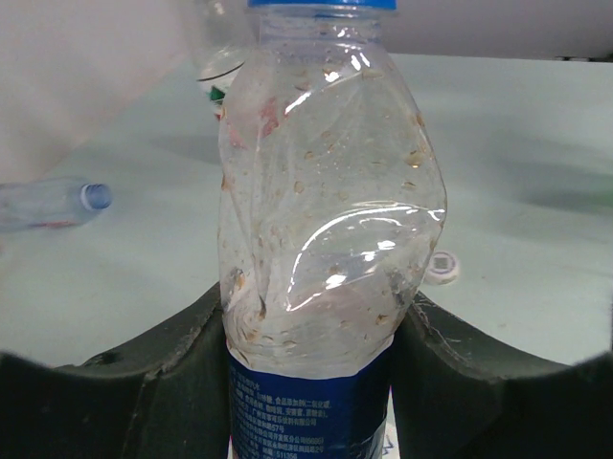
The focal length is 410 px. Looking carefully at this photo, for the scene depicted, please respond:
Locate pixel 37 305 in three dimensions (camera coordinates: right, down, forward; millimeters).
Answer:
(-276, 78, 432)

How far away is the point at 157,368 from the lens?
67 millimetres

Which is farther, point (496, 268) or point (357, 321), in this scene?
point (496, 268)

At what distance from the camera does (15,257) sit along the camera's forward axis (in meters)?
0.49

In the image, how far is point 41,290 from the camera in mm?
445

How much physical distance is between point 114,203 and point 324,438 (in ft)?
1.63

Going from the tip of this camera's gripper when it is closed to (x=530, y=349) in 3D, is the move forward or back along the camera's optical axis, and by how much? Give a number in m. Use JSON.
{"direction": "forward", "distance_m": 0.141}

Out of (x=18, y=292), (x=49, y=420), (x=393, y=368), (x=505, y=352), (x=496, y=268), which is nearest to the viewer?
(x=49, y=420)

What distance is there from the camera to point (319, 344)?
8.7 cm

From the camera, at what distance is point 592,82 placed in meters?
0.47

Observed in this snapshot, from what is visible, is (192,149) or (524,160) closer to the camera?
(524,160)

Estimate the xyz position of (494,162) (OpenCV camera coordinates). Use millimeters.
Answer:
(198, -71, 422)

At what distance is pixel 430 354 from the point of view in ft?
0.25

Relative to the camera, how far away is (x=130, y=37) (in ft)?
2.31

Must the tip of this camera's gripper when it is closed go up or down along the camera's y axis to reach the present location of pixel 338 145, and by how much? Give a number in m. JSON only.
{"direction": "up", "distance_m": 0.035}

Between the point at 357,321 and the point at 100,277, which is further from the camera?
the point at 100,277

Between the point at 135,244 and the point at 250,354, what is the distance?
41.2cm

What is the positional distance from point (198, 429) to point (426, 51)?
0.70 meters

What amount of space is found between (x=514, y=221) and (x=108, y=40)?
0.67m

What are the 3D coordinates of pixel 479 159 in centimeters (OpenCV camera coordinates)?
(18.4, -7.5, 43.0)

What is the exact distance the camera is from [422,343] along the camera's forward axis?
0.08m

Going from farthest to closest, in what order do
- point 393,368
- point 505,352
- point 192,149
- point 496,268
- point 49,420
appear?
point 192,149 > point 496,268 > point 393,368 > point 505,352 > point 49,420

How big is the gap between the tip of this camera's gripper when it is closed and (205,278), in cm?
27.7

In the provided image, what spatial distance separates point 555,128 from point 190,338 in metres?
0.48

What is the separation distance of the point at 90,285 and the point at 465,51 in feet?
2.02

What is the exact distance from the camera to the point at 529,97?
18.97 inches

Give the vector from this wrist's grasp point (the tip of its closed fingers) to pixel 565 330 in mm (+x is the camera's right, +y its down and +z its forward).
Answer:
(187, 56, 143)
